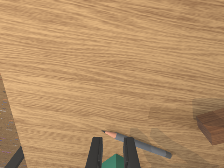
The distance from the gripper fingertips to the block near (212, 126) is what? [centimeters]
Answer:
About 13.6 cm.
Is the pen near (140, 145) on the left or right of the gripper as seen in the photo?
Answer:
Right, judging by the image.
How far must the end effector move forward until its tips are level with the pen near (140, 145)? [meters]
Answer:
Roughly 0.047 m.
